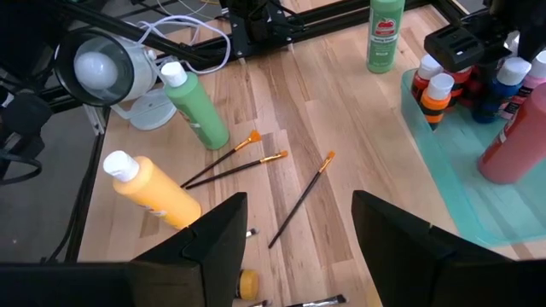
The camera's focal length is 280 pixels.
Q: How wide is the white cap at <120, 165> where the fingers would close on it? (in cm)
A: That'd be about 3.5 cm.
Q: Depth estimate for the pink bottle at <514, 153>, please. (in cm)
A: It's about 30.7 cm away.
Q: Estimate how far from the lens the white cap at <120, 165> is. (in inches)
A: The camera is 11.5 in from the white cap at <120, 165>.
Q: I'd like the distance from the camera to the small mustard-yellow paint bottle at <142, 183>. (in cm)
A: Estimated at 30.7 cm.
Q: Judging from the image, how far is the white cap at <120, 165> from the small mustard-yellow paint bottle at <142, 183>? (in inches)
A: Close to 1.2 in.
